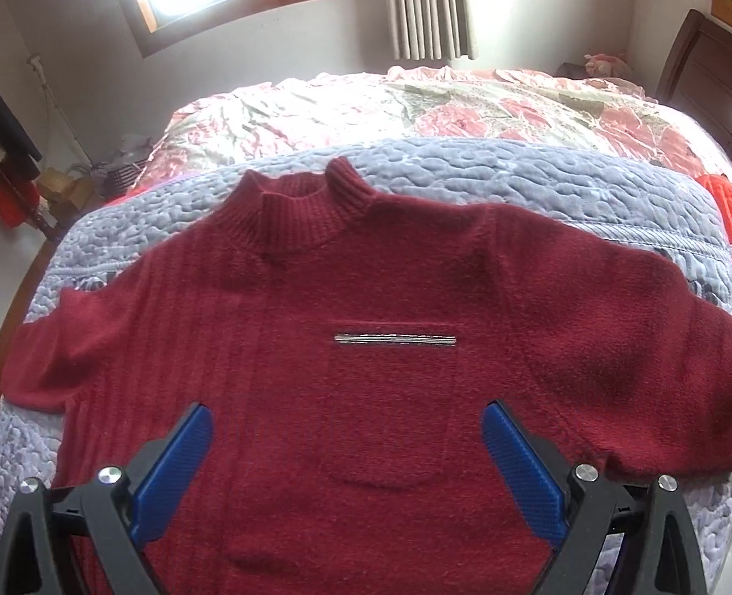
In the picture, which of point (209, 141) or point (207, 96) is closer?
point (209, 141)

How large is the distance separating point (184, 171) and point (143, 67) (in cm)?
131.4

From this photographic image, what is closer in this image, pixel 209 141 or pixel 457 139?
pixel 457 139

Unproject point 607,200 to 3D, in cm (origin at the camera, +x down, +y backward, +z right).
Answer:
(-8.3, -22.2, 20.6)

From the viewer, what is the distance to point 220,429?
216 mm

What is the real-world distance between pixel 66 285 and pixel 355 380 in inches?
18.01

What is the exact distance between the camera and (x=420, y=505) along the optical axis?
0.170m

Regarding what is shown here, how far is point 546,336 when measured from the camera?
19.5 cm

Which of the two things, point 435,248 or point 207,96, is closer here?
point 435,248

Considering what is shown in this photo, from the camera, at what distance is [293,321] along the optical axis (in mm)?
246

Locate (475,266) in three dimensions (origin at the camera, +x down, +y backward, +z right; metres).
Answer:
(-0.021, -0.218, 0.074)

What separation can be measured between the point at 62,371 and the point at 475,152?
0.487 meters

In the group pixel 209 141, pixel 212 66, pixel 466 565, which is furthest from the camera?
pixel 212 66

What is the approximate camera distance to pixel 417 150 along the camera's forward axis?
0.288 m

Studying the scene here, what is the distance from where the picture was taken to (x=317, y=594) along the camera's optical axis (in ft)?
0.478

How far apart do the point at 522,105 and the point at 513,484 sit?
1.003m

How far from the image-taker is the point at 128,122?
1542 mm

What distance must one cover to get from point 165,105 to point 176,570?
2.177m

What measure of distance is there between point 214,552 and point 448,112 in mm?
983

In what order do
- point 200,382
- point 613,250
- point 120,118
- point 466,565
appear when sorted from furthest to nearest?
point 120,118 → point 200,382 → point 613,250 → point 466,565

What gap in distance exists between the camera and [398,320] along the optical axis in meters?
0.227

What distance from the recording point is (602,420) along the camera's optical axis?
0.168 meters

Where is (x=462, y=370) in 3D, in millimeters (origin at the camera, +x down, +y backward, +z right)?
(46, -201, 61)
